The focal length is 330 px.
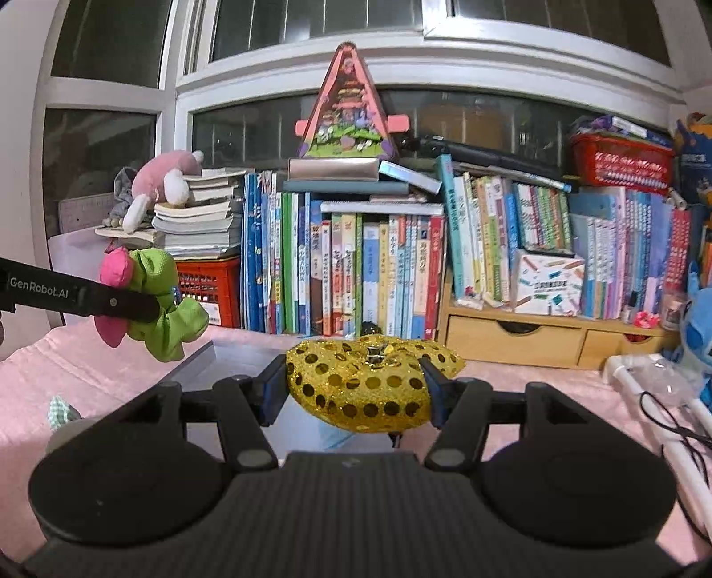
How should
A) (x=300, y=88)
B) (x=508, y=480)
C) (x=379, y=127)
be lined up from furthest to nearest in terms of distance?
(x=300, y=88) > (x=379, y=127) > (x=508, y=480)

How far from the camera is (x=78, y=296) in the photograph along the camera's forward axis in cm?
13.1

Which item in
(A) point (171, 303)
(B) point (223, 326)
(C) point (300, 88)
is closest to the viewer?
(A) point (171, 303)

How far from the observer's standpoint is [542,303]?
0.465m

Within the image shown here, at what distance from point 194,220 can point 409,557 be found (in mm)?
609

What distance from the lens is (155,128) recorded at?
73.3 centimetres

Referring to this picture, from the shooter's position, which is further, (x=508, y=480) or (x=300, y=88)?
(x=300, y=88)

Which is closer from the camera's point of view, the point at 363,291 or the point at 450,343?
the point at 450,343

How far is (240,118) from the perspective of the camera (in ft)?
2.626

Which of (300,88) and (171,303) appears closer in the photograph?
(171,303)

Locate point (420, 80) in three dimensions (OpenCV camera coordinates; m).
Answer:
(0.140, -0.420, 0.582)

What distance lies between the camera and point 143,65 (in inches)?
24.32

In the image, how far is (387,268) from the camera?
563mm

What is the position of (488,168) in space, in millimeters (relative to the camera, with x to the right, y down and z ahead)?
(223, -190, 491)

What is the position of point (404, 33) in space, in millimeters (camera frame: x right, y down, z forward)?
(109, -532, 551)

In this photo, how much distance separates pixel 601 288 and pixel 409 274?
13.26 inches

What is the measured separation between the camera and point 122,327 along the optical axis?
0.593ft

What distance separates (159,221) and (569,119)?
0.912 m

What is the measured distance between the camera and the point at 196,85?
0.711 m

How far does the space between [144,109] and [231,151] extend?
0.965 ft

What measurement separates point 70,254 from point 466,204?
815 mm

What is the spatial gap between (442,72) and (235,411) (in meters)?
0.707

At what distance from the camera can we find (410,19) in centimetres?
60.6
